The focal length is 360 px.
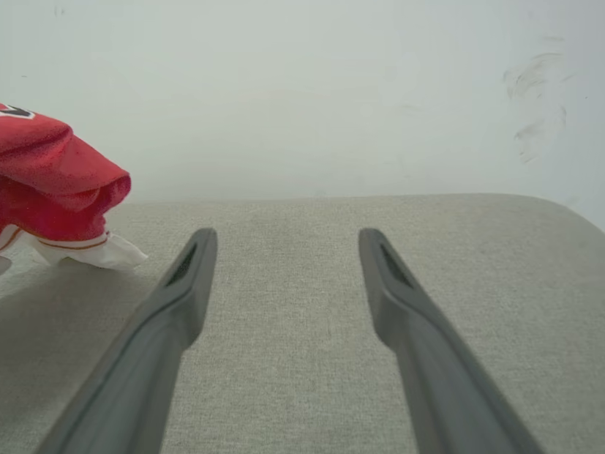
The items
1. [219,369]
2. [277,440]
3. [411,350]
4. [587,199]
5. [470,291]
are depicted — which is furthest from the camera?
[587,199]

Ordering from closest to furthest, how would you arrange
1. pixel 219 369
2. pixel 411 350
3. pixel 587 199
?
pixel 411 350, pixel 219 369, pixel 587 199

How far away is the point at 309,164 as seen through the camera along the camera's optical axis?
2.111 ft

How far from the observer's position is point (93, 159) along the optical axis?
0.769 ft

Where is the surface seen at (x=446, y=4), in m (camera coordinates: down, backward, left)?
(-0.321, -0.510, -0.208)

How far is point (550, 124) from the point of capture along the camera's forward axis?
59.4 centimetres

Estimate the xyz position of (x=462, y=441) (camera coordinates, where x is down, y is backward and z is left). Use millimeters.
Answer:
(35, -60, -26)

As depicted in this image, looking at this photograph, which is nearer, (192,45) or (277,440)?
(277,440)

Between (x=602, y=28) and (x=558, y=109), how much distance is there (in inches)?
4.86

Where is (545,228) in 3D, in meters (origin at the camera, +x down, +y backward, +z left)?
(0.001, -0.410, -0.272)

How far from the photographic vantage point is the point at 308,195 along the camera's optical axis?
0.677 m

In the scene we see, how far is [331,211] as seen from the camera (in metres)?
0.445

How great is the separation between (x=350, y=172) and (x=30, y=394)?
542 mm

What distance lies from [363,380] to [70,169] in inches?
9.39

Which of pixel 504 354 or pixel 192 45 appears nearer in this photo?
pixel 504 354

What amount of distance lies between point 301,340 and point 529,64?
1.823 feet

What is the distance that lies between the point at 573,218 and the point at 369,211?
243 mm

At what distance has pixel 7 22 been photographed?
52.6cm

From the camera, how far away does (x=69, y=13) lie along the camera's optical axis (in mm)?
521

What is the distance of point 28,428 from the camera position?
0.720 feet

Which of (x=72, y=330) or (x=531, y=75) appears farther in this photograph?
(x=531, y=75)

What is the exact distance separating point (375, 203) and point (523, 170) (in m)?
0.349

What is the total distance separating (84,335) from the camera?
0.919 ft
